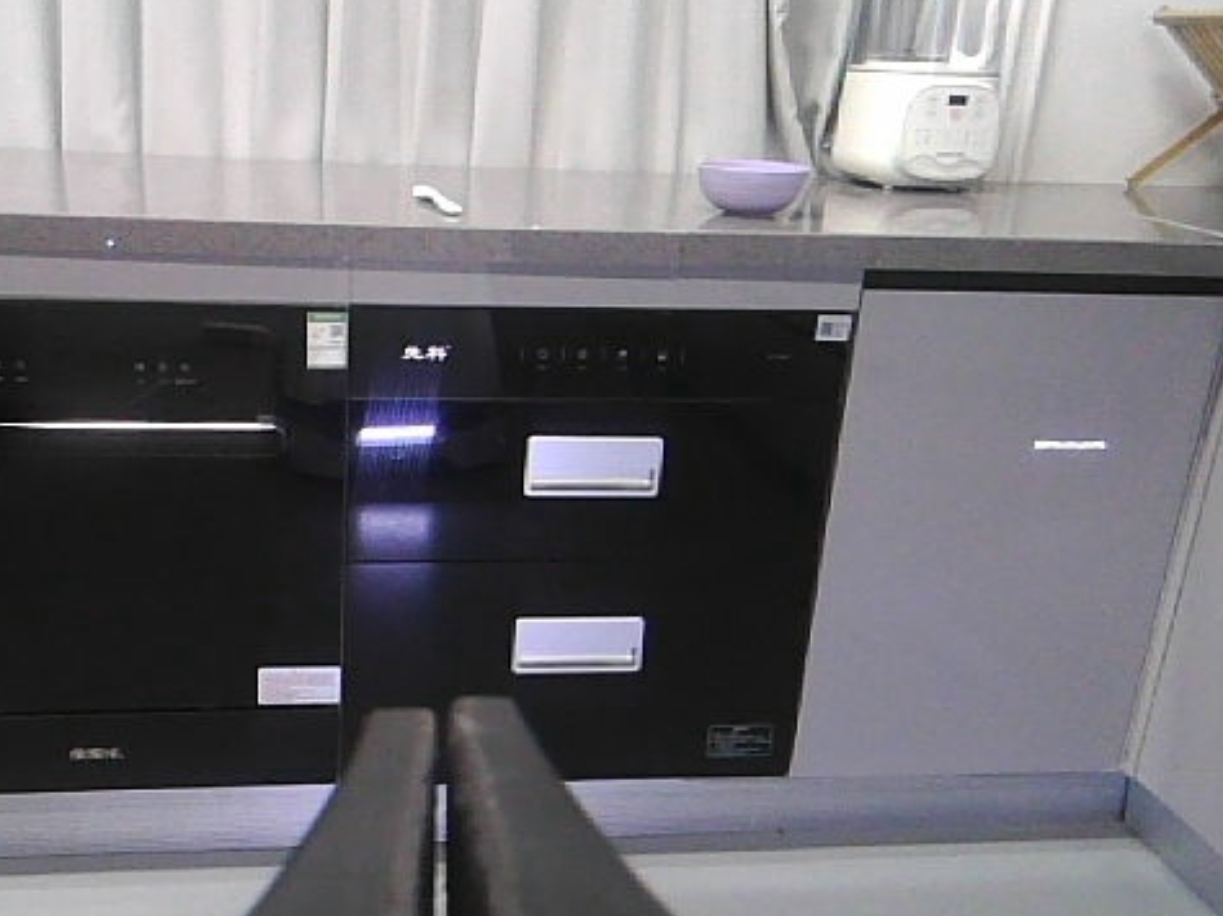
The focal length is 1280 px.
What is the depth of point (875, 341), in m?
1.492
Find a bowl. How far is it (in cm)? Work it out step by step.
Pixel: (752, 187)
Edge pixels: (700, 187), (803, 187)
Size in the image = 803 − 700 = 103 px
Real size ≈ 11.8 cm
Depth = focal length × real size / size in the image = 1280 × 11.8 / 103 = 146.6 cm
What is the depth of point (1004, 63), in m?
2.010
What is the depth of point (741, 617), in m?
1.607
